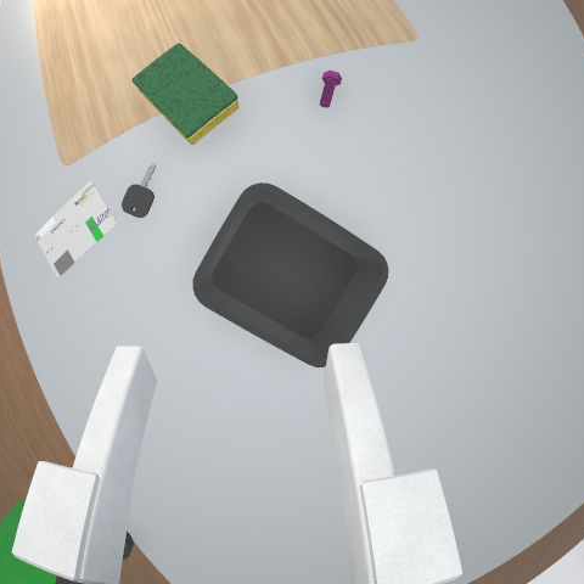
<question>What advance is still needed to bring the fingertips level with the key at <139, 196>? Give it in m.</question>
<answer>0.175</answer>
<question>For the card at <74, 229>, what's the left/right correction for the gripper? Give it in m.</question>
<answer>0.169 left</answer>
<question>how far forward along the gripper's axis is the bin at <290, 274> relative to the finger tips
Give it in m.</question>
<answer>0.142</answer>
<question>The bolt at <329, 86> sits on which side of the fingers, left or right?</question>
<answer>right</answer>
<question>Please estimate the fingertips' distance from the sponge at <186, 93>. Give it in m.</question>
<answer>0.225</answer>
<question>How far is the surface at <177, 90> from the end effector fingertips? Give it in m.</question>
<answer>0.230</answer>
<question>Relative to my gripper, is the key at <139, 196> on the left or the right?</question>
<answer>left</answer>
